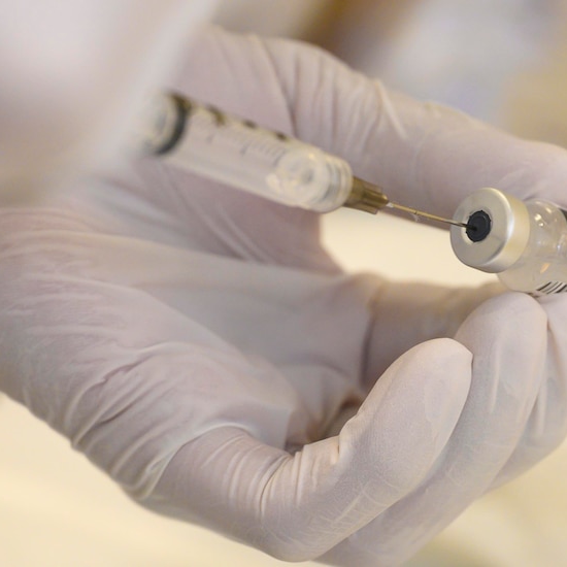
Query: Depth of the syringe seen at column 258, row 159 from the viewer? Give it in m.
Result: It's about 0.173 m away.
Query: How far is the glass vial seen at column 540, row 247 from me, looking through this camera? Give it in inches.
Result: Somewhere near 6.7 in.
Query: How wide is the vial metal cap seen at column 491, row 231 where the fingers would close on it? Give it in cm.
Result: Approximately 1.2 cm.
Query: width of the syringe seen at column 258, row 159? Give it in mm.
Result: About 10 mm.
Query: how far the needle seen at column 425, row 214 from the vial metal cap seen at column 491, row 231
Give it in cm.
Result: It's about 1.9 cm.
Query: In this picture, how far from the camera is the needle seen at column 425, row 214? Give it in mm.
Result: I'd say 179 mm.
